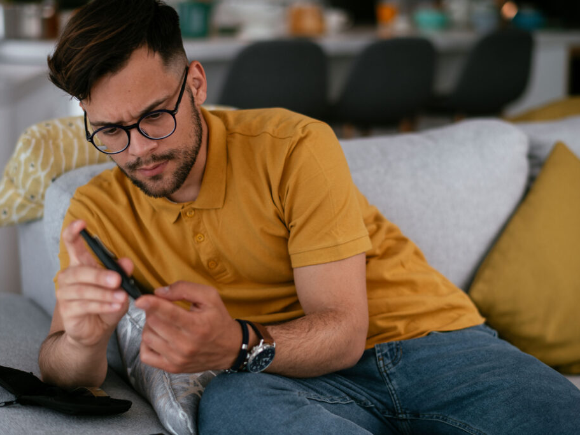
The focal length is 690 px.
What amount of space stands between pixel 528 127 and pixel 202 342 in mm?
1426

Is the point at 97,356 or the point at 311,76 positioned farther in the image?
the point at 311,76

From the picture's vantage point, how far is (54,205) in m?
1.47

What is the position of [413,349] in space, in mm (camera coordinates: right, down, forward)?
(243, 260, 1355)

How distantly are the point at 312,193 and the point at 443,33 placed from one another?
3390 mm

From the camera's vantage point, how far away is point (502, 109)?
4.11 metres

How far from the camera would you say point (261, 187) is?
1281 millimetres

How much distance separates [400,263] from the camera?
4.74 feet

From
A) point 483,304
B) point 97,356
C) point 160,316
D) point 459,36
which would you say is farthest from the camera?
point 459,36

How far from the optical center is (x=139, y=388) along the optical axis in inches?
51.6

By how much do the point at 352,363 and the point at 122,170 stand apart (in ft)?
1.78

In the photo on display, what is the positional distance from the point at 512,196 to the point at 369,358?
747 mm

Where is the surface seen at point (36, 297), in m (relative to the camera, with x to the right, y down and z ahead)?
(-0.64, 0.20, 1.73)

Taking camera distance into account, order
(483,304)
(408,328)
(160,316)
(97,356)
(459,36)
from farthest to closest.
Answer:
(459,36) > (483,304) > (408,328) > (97,356) > (160,316)

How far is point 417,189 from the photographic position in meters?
1.71

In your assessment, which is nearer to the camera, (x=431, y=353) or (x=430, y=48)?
(x=431, y=353)

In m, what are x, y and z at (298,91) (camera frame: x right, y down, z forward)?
(0.04, -0.59, 3.23)

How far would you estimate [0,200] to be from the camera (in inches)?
62.7

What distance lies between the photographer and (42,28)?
322 cm

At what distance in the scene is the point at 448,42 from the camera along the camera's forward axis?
401cm

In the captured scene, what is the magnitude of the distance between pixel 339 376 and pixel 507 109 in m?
4.02

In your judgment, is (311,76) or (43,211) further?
(311,76)

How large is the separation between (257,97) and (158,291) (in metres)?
2.22
